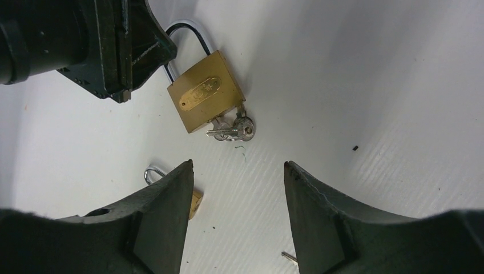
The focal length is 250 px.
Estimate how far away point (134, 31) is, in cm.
17.9
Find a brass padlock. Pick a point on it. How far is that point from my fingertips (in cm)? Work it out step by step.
Where the fingertips would meet: at (238, 165), depth ≈ 15.0 cm
Brass padlock: at (205, 93), depth ≈ 21.8 cm
Forward = object depth − fingertip depth = 21.8 − 15.0 = 6.8 cm
Right of the fingertips ≈ -2.9 cm
Down from the fingertips ≈ -5.6 cm
Total distance = √(forward² + right² + down²) = √(6.8² + (-2.9)² + (-5.6)²) = 9.3 cm
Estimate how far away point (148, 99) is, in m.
0.267
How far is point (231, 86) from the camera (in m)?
0.210
